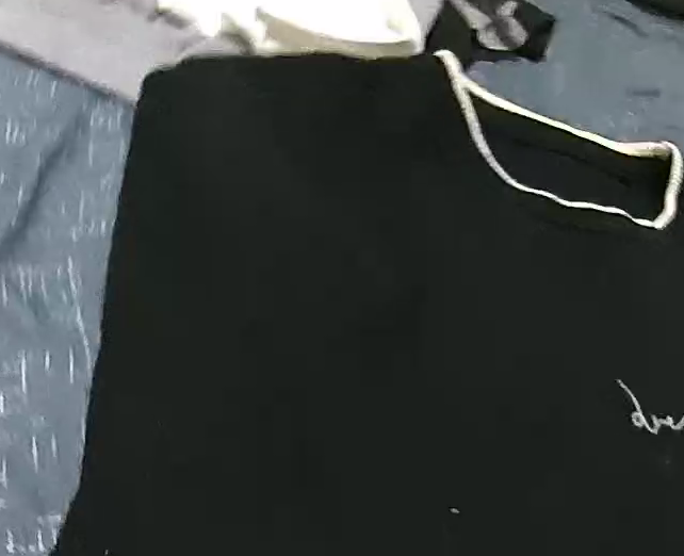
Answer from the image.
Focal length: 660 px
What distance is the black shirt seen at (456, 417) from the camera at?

Approximately 17.6 centimeters.

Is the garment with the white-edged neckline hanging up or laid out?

Laid out

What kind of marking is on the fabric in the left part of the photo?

It has scattered short, pale streaks on it.

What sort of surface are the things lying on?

A blue patterned fabric

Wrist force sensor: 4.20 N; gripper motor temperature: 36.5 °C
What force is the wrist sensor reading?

The wrist force sensor reads 4.20 N.

